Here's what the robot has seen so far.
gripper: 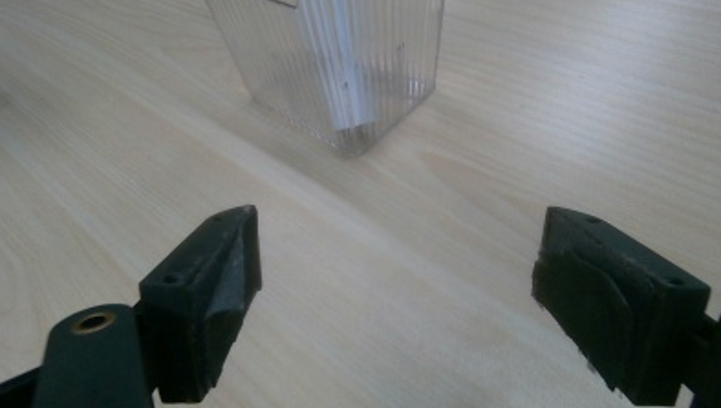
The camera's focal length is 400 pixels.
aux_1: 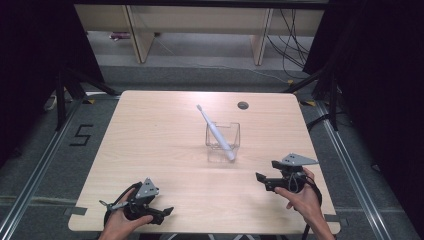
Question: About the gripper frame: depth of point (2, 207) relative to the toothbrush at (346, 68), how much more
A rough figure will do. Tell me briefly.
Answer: Around 2 inches deeper.

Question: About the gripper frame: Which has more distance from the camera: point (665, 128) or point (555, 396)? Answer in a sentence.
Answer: It's point (665, 128).

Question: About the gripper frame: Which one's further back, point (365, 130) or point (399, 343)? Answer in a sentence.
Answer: The farther one is point (365, 130).

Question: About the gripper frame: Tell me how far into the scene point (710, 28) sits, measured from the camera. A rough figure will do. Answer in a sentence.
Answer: Point (710, 28) sits about 11 inches away.

